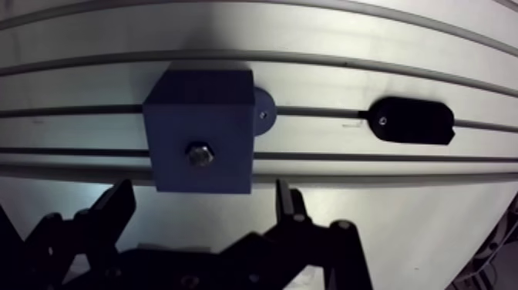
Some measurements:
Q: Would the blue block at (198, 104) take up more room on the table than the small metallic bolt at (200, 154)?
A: Yes
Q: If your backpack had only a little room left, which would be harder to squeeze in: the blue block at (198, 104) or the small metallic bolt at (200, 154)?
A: The blue block
